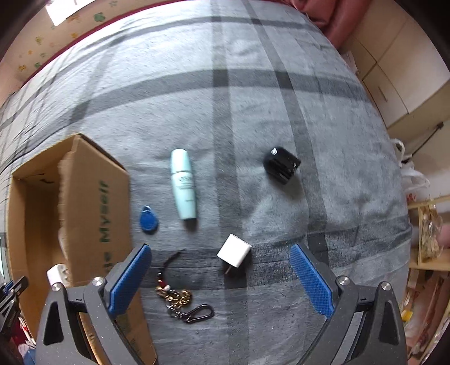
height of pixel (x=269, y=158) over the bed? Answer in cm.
2.0 centimetres
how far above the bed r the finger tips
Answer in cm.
7.3 centimetres
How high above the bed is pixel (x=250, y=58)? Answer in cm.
0.0 centimetres
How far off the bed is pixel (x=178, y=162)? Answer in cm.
1.6 centimetres
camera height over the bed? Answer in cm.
20.7 centimetres
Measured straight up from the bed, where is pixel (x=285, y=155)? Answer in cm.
2.6 centimetres
